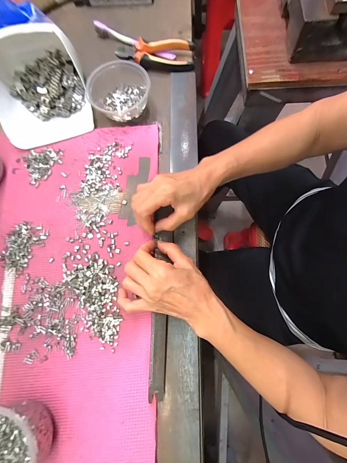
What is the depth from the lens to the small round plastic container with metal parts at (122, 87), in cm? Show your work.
Opposite edges: (85, 87), (150, 87)
True size across the view ≈ 11.7 cm
Size in pixels = 150 - 85 = 65 px
Focal length ≈ 210 px
Distance from the camera = focal length · true size / size in pixels = 210 · 11.7 / 65 = 37.8 cm
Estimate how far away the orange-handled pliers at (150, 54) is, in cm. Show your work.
Opposite edges: (117, 50), (192, 52)
True size across the view ≈ 14.8 cm
Size in pixels = √((192 - 117)² + (52 - 50)²) = 75 px
Distance from the camera = focal length · true size / size in pixels = 210 · 14.8 / 75 = 41.4 cm
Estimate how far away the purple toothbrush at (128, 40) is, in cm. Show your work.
Opposite edges: (93, 25), (174, 59)
True size across the view ≈ 17.9 cm
Size in pixels = √((174 - 93)² + (59 - 25)²) = 88 px
Distance from the camera = focal length · true size / size in pixels = 210 · 17.9 / 88 = 42.7 cm
